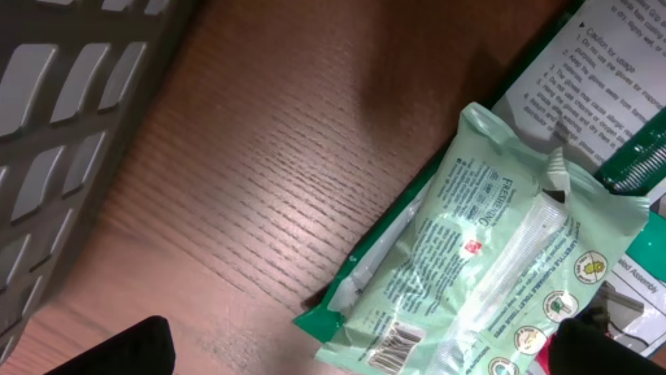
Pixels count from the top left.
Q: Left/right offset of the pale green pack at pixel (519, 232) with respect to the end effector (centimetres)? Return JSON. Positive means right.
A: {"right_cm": 6.2}
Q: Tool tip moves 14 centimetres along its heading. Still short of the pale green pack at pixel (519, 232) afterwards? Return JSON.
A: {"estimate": false}
